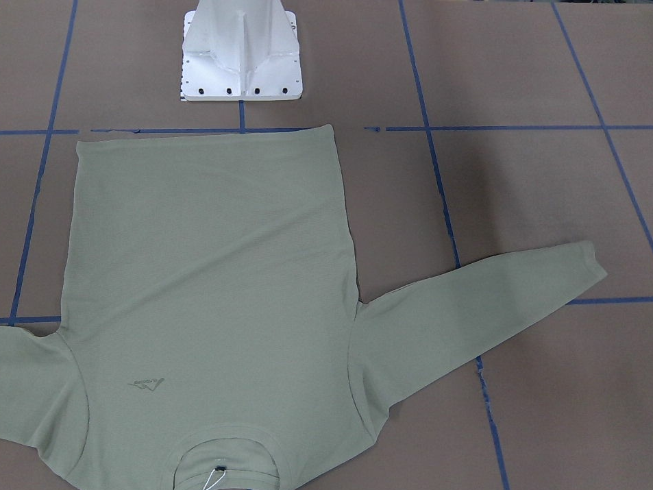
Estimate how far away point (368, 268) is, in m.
0.880
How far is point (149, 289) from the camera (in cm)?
83.7
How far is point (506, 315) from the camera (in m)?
0.849
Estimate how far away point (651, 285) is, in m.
0.890
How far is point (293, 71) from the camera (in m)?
1.058
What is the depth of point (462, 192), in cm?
96.2
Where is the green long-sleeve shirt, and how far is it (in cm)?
(212, 324), 81.8 cm
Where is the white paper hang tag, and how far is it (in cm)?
(224, 468), 72.3 cm
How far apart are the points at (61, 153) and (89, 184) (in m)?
0.105
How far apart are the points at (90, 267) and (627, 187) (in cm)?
108.2
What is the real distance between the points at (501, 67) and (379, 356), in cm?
76.8
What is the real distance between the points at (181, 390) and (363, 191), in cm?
51.2
